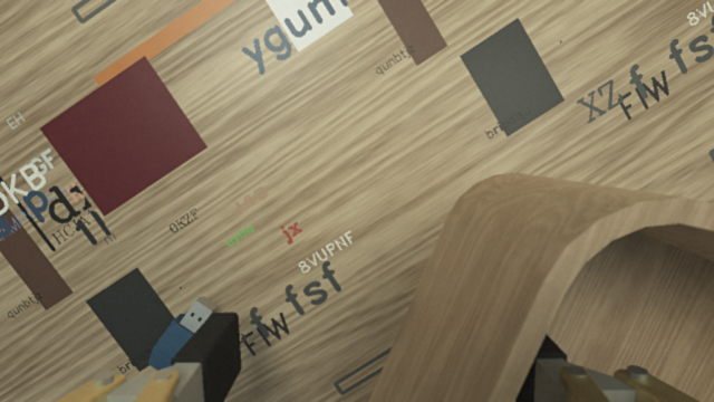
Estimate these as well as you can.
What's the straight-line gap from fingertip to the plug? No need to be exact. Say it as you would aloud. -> seventy-seven millimetres
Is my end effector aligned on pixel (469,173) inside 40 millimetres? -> nope
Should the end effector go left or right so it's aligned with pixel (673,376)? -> right
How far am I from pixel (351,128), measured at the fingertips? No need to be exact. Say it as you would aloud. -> eighty-two millimetres
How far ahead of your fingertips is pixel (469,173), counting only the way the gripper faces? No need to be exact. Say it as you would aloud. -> thirty-one millimetres
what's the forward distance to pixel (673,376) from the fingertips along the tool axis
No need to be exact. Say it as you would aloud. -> thirty millimetres
